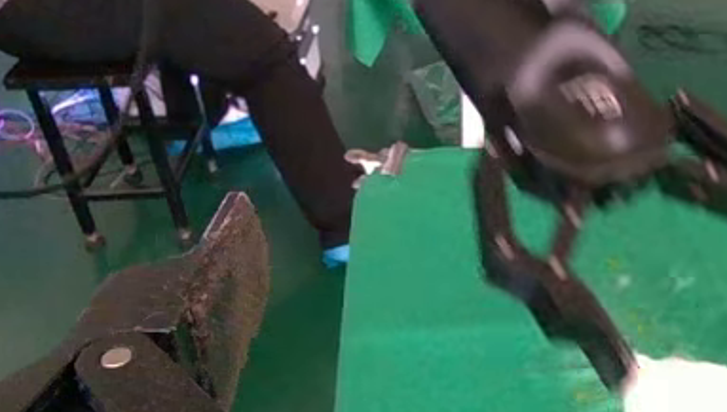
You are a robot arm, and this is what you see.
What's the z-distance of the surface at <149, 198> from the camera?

The depth is 6.9ft.

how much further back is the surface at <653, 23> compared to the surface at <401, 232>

Just about 5.8ft.

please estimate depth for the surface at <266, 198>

Roughly 6.9ft.

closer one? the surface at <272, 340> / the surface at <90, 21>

It looks like the surface at <90, 21> is nearer.

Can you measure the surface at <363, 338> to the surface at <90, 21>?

That's roughly 3.0ft.

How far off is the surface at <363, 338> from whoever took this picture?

Close to 2.3ft.

